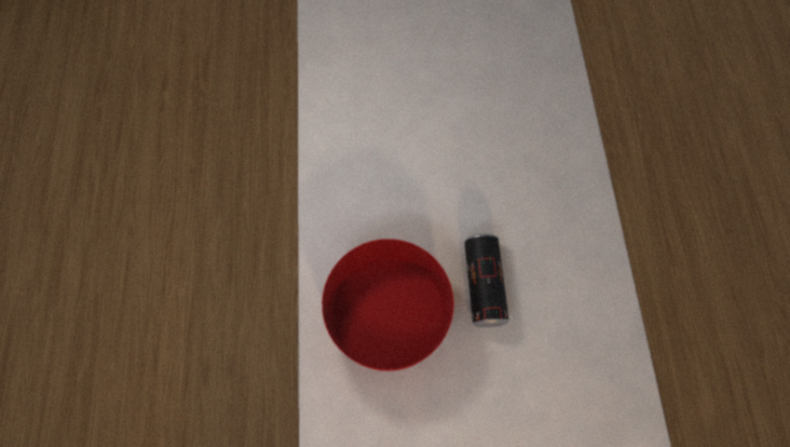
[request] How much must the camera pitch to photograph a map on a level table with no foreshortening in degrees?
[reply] 19 deg
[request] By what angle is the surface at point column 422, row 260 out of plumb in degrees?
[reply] 3 deg
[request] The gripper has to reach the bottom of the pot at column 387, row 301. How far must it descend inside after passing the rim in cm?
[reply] 8.9 cm
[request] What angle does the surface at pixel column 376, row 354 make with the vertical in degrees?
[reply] 90 deg
